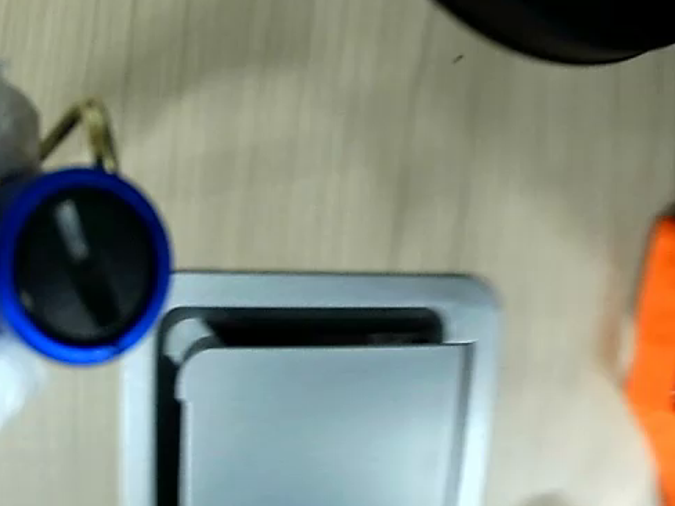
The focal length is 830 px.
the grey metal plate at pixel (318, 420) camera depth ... 240 millimetres.
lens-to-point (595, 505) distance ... 281 millimetres.
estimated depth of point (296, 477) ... 238 millimetres.
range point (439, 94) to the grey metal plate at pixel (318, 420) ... 104 millimetres.
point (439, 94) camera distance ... 245 millimetres.
